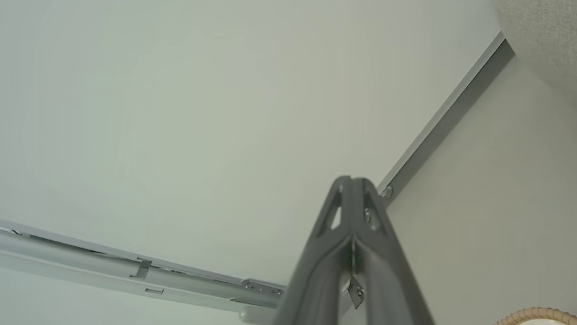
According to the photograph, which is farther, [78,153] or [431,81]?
[78,153]

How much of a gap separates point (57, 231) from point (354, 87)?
729 mm

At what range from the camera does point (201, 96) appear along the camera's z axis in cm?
65.2

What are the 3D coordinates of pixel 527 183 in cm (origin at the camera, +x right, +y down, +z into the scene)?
(40.0, 3.6, 50.5)

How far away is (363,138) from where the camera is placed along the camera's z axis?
70.7 centimetres

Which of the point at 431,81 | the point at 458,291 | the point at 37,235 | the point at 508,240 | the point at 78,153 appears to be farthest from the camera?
the point at 37,235

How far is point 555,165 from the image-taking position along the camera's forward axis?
468 mm

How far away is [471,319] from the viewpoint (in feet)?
1.695

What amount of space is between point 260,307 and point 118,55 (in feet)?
2.058

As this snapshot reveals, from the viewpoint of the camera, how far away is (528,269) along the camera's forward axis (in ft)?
1.498

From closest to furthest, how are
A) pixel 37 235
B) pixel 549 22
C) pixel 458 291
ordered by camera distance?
pixel 549 22, pixel 458 291, pixel 37 235

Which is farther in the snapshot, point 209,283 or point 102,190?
point 209,283

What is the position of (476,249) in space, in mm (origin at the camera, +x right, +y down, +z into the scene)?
(337, 158, 557)

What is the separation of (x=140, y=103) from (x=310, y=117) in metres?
0.317

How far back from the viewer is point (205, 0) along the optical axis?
0.560 metres

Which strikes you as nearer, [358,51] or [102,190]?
[358,51]

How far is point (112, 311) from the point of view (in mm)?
707

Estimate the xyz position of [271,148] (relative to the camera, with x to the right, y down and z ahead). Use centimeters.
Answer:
(-3.4, -3.0, 71.8)

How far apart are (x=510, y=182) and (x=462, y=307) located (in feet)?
0.776

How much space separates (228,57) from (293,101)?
0.142m

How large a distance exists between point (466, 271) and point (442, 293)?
0.218ft

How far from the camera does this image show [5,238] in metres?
0.728

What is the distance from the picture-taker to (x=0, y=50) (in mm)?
591
